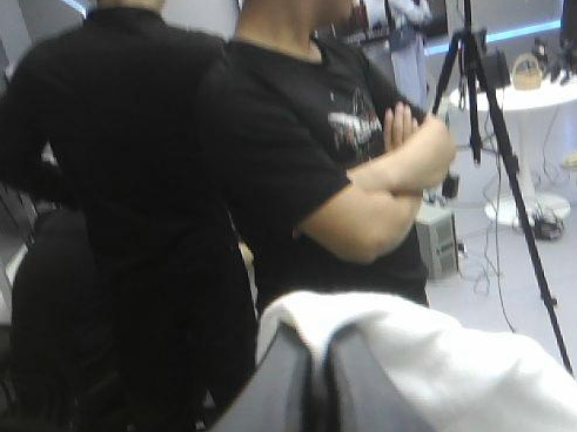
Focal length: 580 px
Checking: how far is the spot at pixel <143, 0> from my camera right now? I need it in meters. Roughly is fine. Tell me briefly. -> Approximately 1.11 meters.
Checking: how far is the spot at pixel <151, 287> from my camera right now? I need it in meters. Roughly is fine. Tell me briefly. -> Approximately 1.16 meters.
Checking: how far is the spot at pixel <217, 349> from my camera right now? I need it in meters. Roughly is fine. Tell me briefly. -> Approximately 1.20 meters.
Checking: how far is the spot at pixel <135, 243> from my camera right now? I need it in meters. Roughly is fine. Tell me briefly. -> Approximately 1.13 meters.
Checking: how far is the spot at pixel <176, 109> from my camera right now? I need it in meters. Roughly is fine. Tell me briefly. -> Approximately 1.02 meters.
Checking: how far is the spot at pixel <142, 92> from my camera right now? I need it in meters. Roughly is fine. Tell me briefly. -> Approximately 1.01 meters.
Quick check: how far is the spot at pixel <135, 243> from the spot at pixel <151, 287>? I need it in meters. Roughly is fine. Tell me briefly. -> Estimated: 0.09 meters.
